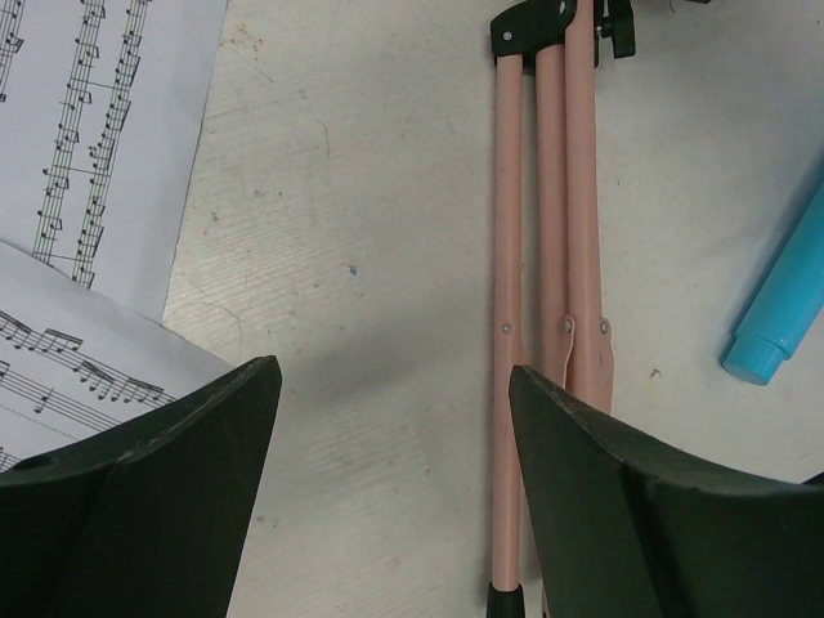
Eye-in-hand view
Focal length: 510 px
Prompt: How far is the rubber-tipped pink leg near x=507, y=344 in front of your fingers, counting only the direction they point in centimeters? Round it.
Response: 7 cm

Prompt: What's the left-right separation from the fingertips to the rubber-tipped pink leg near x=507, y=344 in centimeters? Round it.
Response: right 6 cm

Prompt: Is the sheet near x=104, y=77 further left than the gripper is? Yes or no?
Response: yes

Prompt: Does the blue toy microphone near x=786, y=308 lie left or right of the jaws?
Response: right

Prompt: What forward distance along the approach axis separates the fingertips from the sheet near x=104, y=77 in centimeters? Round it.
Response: 15 cm

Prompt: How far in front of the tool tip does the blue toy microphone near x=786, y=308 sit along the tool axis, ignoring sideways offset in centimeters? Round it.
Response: 11 cm

